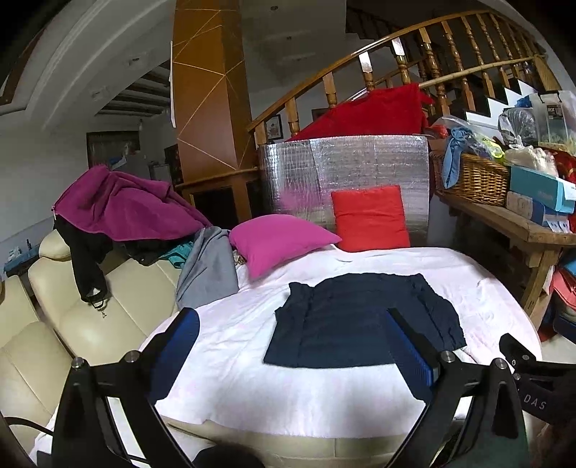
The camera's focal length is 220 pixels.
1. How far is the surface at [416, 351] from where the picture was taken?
7.1 centimetres
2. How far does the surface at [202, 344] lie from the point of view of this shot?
57.4 centimetres
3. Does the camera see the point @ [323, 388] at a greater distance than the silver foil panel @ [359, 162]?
no
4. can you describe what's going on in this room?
it's a living space with a cream seat or sofa covered by a white sheet, with cushions and a dark folded cloth on top. clothes are draped over the seat back on the left, and a wooden staircase rises behind on the right. two black robot grippers reach in from the bottom.
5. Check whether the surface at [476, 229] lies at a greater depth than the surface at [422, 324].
yes
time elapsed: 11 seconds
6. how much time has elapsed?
11 seconds
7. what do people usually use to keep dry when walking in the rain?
an umbrella or raincoat
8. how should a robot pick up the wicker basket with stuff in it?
keep it level and lift slowly
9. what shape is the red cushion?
roughly square
